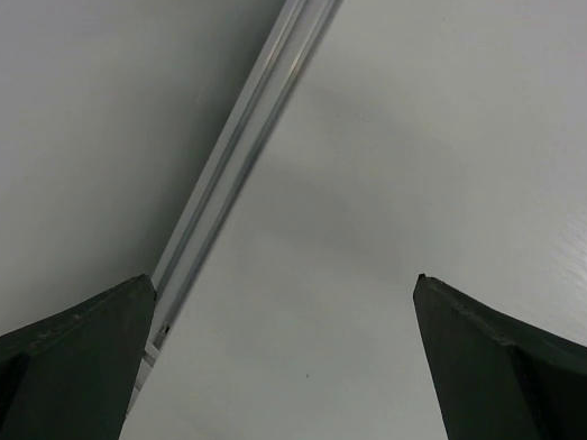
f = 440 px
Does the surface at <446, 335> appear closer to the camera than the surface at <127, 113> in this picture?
Yep

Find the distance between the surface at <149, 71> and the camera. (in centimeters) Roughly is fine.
34

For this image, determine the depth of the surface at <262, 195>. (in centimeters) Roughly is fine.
31

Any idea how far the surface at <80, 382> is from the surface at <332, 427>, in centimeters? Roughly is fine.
23

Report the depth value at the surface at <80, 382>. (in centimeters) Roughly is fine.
10

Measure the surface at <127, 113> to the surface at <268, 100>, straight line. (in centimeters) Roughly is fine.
12

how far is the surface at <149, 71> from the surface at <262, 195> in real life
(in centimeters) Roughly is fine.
14

